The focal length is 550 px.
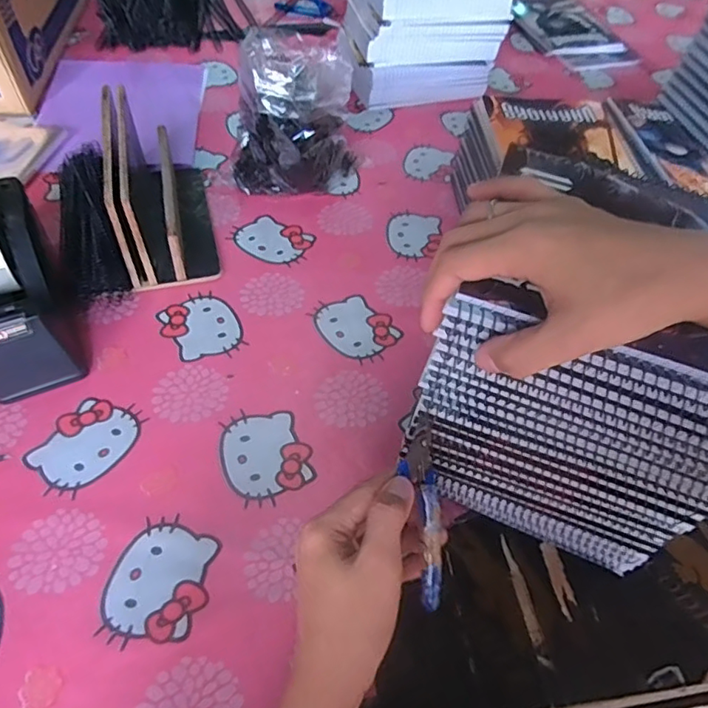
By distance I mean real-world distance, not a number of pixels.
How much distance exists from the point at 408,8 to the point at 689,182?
0.442m

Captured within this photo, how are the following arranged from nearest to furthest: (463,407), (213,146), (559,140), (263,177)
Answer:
(463,407) → (559,140) → (263,177) → (213,146)

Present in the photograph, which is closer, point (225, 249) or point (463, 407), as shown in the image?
point (463, 407)

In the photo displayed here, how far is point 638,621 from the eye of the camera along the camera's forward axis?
1.362ft

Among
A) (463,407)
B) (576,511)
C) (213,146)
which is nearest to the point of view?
(463,407)

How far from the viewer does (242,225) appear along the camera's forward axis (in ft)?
2.160

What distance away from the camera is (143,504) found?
0.441 m

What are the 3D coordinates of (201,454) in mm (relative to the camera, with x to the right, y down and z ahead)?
(-132, 86, 472)

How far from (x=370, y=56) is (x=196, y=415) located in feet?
1.931

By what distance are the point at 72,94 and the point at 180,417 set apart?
59.2 centimetres

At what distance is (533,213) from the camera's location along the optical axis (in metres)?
0.279

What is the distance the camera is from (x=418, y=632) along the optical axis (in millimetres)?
401

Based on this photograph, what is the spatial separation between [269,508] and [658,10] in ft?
4.473

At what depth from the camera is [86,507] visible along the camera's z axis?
1.434 ft

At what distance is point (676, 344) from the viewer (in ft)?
0.903

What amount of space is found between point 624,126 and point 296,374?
473 millimetres

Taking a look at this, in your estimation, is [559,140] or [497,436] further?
[559,140]

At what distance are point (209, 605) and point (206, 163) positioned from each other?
555 millimetres

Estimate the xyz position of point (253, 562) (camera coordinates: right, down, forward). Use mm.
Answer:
(-77, 160, 420)

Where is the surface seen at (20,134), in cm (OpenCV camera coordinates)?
(-45.5, -30.0, 74.5)

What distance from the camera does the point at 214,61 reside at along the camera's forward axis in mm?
895

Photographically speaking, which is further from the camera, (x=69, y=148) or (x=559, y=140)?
(x=69, y=148)

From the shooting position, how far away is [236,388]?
51.5 cm
